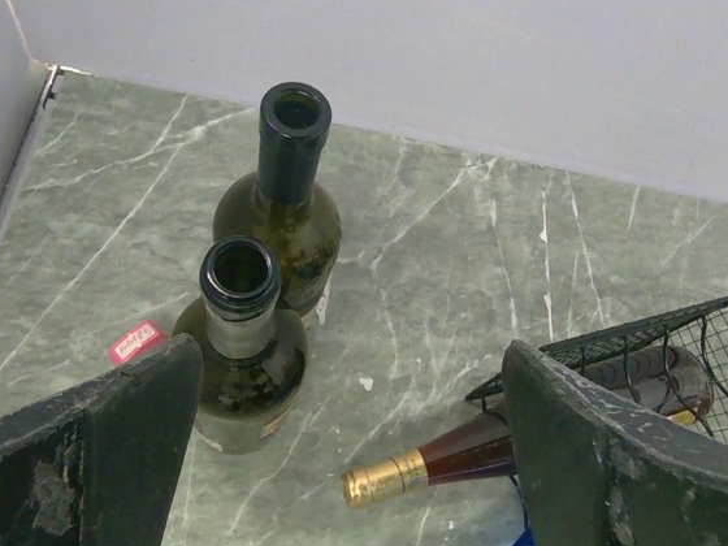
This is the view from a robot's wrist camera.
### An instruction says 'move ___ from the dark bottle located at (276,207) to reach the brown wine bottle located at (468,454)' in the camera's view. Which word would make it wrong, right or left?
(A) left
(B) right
A

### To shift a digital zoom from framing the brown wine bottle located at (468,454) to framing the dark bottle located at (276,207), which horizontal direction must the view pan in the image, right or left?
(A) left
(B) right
A

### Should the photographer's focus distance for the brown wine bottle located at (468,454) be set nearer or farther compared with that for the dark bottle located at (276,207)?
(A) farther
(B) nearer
A

